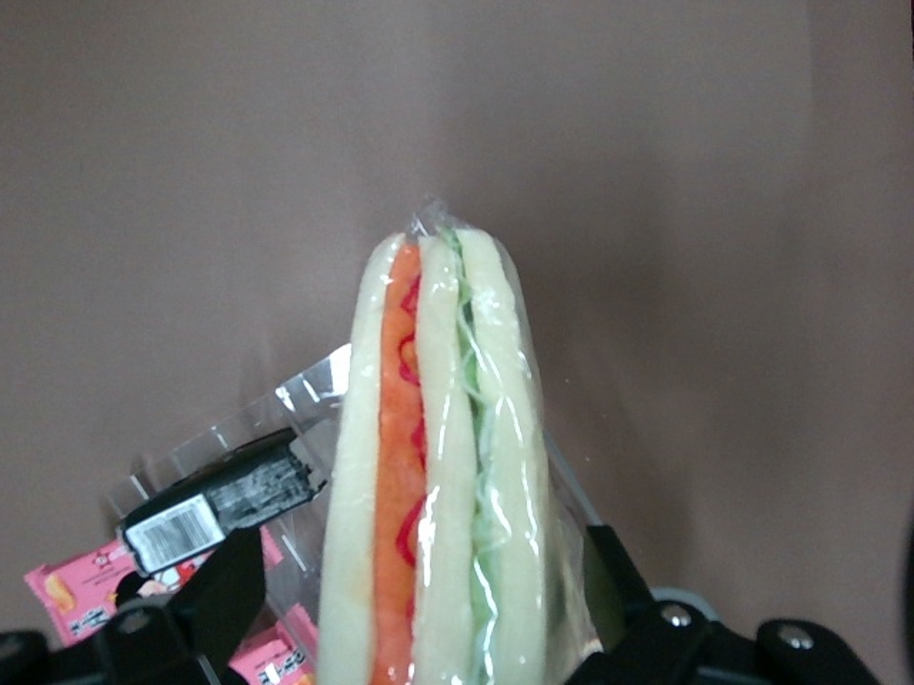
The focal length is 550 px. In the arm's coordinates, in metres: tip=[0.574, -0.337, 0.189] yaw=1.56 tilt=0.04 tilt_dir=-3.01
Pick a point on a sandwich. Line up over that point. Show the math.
Sandwich: pixel (437, 484)
Where the gripper would land: (428, 532)
Gap right in the image ≈ 0.004 m
Gap up in the image ≈ 0.020 m
Image right, in the arm's axes = (cos(yaw), sin(yaw)) = (cos(1.56), sin(1.56)) = (0.011, 1.000)
Image up, in the arm's axes = (-sin(yaw), cos(yaw)) = (-1.000, 0.011)
Move = gap right · image right + gap up · image up = 0.004 · (0.011, 1.000) + 0.020 · (-1.000, 0.011) = (-0.020, 0.004) m
New position = tip + move = (0.574, -0.337) + (-0.020, 0.004) = (0.554, -0.333) m
Distance to move = √((-0.020)² + 0.004²) = 0.02040 m
Lined up before moving (within 0.02 m)? 0.02040 ≥ 0.02, so no
